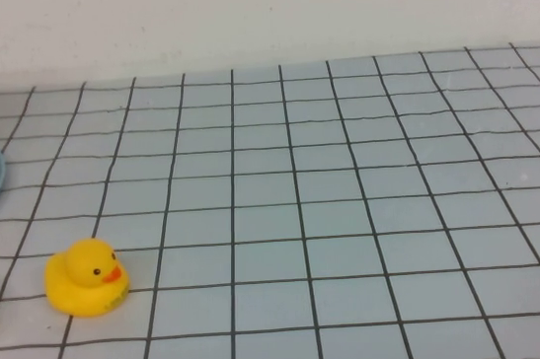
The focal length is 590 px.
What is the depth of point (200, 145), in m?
0.42
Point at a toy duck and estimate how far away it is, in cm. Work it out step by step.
Pixel: (85, 276)
Opposite edges: (49, 301), (119, 262)
Apparent size = sqrt((119 - 49)**2 + (301 - 262)**2) = 80 px
Actual size ~ 4.0 cm
Depth = focal length * actual size / apparent size = 590 * 4.0 / 80 = 29.5 cm
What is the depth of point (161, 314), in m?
0.30
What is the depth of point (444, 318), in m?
0.30
